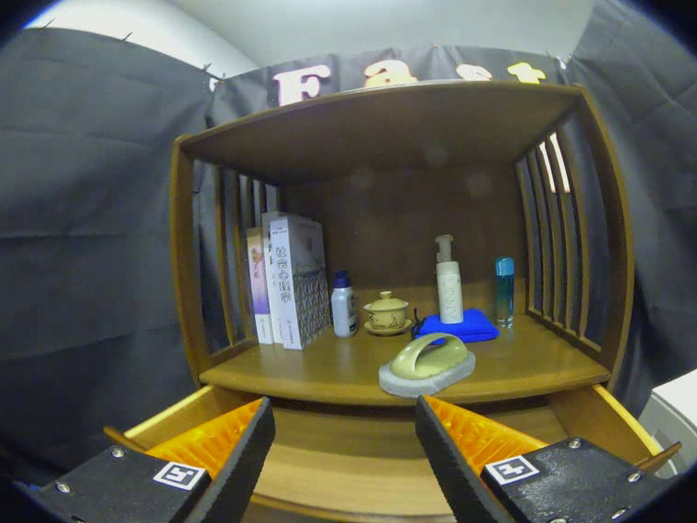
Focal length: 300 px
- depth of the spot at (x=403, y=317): 54 centimeters.
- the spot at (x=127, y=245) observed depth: 77 centimeters.
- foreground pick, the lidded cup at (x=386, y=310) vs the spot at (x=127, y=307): The lidded cup at (x=386, y=310).
